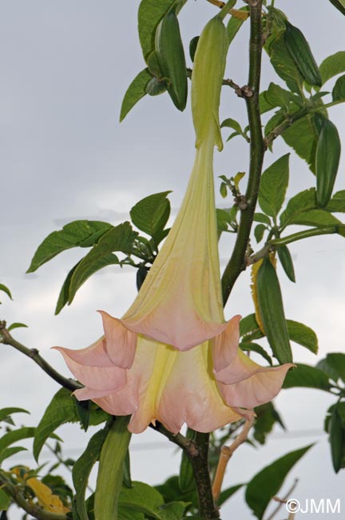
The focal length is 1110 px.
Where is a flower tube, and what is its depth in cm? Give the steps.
Position in the image: (181, 305)
Opposite edges: (165, 426), (220, 20)
Size in the image = sqrt((220 - 165)^2 + (426 - 20)^2) = 410 px
True size: about 29.5 cm
Depth = focal length * true size / size in the image = 1110 * 29.5 / 410 = 79.9 cm
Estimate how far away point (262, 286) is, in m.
1.018
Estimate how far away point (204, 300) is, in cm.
77.8
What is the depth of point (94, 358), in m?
0.763
